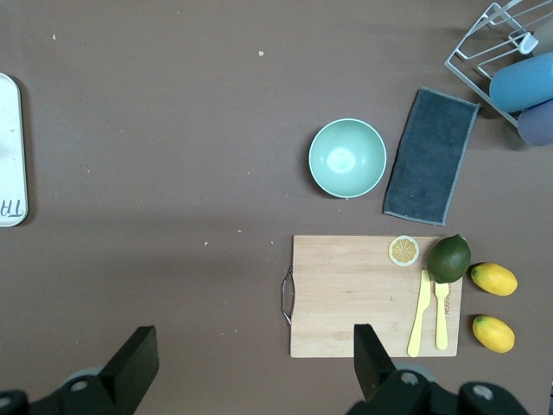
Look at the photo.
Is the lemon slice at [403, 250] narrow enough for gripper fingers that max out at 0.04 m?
No
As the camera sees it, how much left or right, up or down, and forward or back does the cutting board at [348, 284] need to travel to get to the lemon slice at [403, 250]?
Right by 0.103 m, up by 0.065 m and back by 0.003 m
